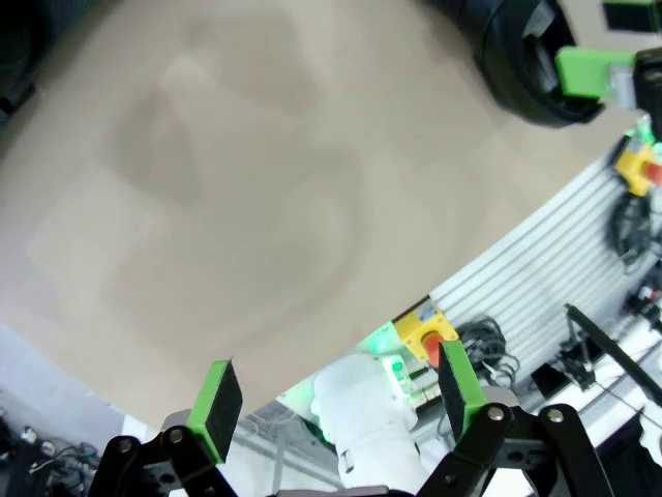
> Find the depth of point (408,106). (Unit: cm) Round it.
~29 centimetres.
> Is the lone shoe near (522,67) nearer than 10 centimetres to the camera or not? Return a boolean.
False
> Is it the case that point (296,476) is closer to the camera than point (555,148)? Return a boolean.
False
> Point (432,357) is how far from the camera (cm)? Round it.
~51 centimetres.
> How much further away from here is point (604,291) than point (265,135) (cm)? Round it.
~41 centimetres.
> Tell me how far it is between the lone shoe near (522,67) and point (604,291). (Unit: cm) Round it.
~72 centimetres.
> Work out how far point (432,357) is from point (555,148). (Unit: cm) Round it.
~33 centimetres.
